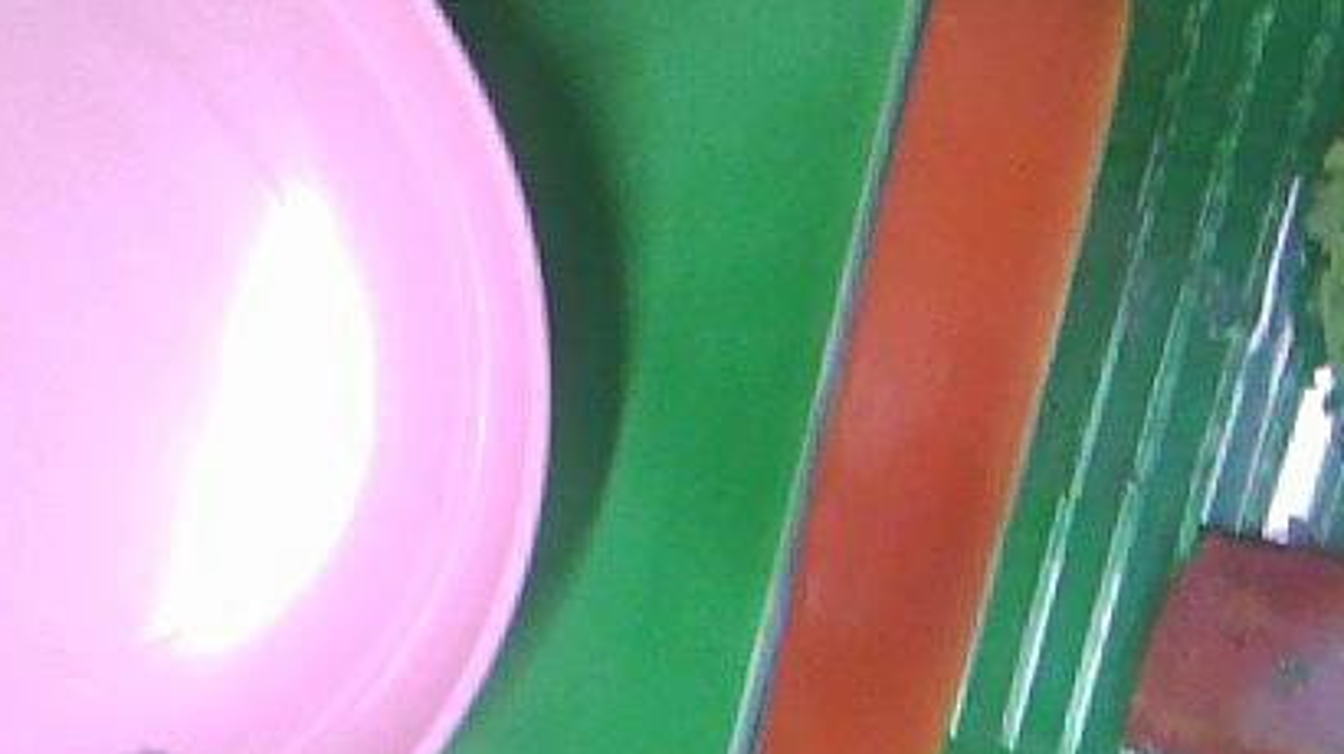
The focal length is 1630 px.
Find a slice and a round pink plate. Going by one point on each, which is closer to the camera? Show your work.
Slice: pixel (985, 201), depth ≈ 14.9 cm
Round pink plate: pixel (149, 309), depth ≈ 25.9 cm
Comparison: 14.9 < 25.9
Closer to the camera: slice
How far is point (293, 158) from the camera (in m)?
0.261
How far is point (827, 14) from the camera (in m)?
0.274
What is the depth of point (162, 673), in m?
0.275
